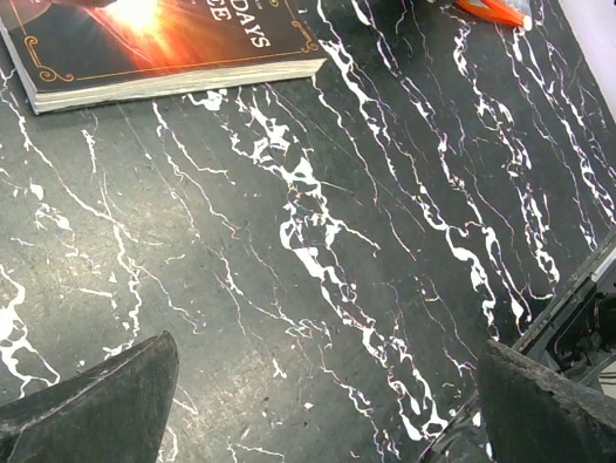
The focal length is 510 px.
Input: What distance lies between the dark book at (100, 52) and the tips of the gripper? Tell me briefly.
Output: It measures 26.0 cm.
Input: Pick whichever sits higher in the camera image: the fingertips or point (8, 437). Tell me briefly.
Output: The fingertips are higher in the camera image.
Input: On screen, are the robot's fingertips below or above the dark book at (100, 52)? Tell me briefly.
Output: The robot's fingertips appear below the dark book at (100, 52) in the frame.
